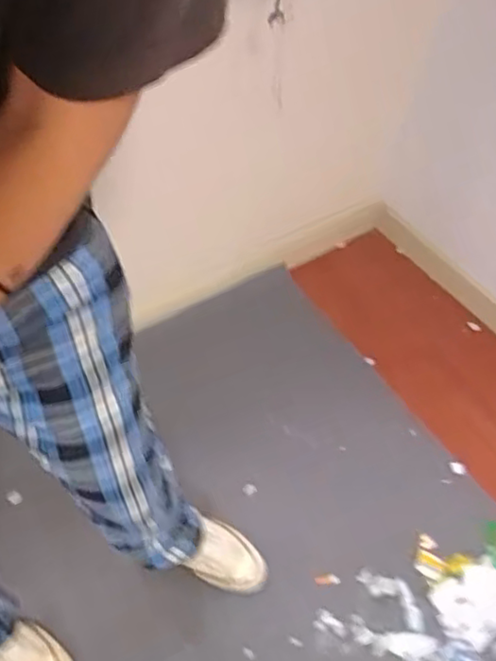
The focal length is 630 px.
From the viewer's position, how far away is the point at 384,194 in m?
1.760

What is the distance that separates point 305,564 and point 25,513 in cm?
56.8

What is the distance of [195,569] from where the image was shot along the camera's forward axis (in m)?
1.190

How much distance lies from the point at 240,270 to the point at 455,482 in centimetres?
72.1

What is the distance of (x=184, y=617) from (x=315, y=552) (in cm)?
27.7

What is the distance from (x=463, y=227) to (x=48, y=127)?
142.8cm

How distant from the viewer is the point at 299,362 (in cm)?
153.4

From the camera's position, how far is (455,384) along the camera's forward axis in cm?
153.4

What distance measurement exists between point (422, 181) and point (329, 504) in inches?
34.28

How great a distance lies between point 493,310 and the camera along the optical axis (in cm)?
159.7

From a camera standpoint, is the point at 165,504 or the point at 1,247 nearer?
the point at 1,247

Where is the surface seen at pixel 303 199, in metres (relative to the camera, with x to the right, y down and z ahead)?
(0.153, -0.365, 1.718)

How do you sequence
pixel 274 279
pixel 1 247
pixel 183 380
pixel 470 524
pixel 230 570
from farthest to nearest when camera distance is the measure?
1. pixel 274 279
2. pixel 183 380
3. pixel 470 524
4. pixel 230 570
5. pixel 1 247

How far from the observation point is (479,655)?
119.2 centimetres

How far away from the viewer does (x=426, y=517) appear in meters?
1.321

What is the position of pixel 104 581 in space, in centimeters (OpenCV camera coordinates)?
(-27.6, 47.8, 122.5)

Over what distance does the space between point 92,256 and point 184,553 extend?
0.734 m

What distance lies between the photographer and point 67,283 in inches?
21.60

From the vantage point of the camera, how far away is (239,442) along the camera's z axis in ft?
4.620

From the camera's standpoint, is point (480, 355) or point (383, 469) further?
point (480, 355)

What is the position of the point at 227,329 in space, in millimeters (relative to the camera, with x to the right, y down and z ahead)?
(-53, -5, 1579)

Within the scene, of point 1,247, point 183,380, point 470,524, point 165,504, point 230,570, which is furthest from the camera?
point 183,380

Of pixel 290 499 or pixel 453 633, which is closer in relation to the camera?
pixel 453 633
